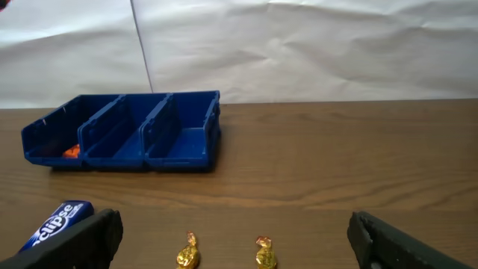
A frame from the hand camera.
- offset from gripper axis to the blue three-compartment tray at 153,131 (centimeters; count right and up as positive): -13.8, -10.1
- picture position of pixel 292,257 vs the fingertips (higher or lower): lower
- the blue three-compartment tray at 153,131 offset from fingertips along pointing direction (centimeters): 26.9
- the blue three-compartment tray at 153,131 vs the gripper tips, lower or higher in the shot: higher
